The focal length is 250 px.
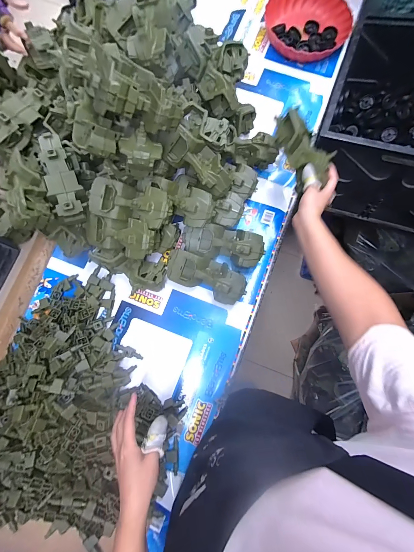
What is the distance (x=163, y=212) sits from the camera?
1.612 ft

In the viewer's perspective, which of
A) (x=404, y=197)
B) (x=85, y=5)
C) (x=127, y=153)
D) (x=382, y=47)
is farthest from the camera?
(x=382, y=47)

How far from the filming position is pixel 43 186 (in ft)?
1.732

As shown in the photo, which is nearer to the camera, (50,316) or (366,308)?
(366,308)

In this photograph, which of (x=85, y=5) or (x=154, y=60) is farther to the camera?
(x=85, y=5)

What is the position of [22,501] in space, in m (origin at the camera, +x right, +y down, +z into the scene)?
(-0.358, 0.436, 0.491)

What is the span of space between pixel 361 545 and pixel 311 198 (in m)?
0.451

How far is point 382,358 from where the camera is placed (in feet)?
0.945

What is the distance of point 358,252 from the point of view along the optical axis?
3.234 feet

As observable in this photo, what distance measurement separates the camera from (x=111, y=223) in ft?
1.764

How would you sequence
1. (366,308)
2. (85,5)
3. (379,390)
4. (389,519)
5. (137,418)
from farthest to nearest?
(85,5), (137,418), (366,308), (379,390), (389,519)

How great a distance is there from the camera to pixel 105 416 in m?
0.480

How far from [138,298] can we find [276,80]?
0.725 metres

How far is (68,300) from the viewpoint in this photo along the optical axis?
0.566 metres

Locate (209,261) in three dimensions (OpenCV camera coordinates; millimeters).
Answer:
(5, -33, 580)

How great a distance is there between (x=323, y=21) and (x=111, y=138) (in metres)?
0.786

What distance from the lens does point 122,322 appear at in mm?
597

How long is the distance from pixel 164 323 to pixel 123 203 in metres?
0.281

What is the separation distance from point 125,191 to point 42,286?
1.035ft

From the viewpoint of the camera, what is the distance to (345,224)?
100.2 cm

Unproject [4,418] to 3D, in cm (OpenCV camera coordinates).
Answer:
(-40.6, 28.7, 51.0)

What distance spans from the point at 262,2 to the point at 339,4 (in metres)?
0.225

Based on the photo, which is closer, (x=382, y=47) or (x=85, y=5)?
(x=85, y=5)
